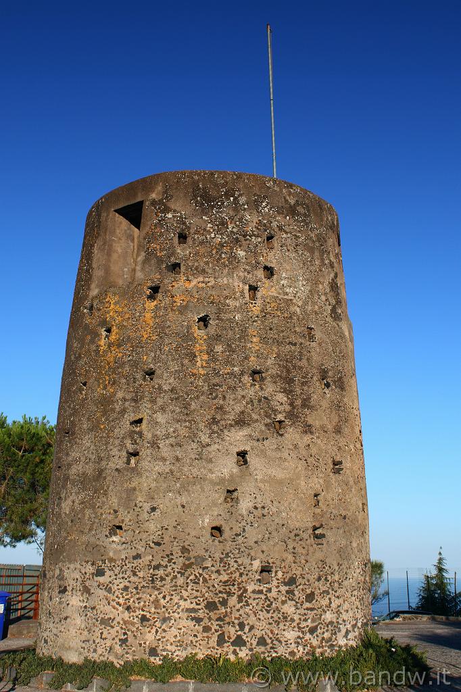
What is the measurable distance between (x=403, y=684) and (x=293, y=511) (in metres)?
2.71

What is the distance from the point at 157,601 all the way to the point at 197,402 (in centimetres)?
263

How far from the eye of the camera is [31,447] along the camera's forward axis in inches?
750

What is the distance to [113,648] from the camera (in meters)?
8.04

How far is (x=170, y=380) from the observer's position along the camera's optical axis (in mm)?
8883

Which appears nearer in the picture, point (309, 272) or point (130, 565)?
point (130, 565)

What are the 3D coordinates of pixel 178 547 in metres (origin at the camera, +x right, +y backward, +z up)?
(-0.68, -8.15, -2.63)

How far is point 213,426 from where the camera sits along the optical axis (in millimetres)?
8625

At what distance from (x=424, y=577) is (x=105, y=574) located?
799 inches

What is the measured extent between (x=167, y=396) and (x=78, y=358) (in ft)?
6.49

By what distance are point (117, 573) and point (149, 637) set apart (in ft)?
2.96

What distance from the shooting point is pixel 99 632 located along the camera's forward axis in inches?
323

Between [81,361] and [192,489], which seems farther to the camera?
[81,361]

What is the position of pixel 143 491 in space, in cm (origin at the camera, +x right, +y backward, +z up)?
(-118, -846, -198)

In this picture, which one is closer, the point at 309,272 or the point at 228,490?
the point at 228,490

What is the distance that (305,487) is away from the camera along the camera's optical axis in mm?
8703

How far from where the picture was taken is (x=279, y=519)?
27.7ft

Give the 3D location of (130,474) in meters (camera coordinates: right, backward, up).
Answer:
(-1.38, -8.60, -1.78)

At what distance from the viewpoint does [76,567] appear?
869 centimetres

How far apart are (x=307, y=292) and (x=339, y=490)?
3042 millimetres

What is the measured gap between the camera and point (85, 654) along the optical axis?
8.24 metres
